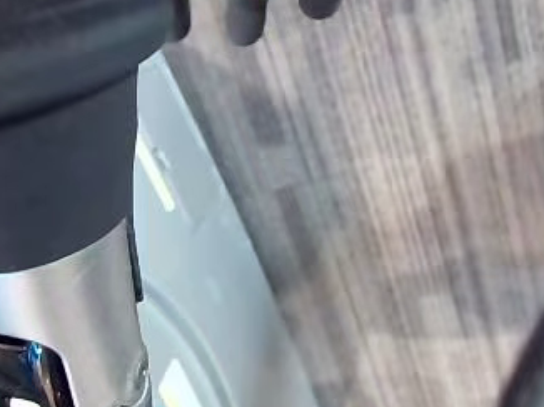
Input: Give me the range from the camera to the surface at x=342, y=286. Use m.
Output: 0.577 meters
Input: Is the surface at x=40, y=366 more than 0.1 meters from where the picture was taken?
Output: no
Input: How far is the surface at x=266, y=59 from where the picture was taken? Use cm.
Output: 47.2 centimeters
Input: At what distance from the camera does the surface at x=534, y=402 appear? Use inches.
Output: 5.3 inches
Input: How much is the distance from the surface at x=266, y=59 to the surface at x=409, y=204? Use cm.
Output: 19.7 centimeters
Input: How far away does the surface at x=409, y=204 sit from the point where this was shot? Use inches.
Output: 20.7 inches
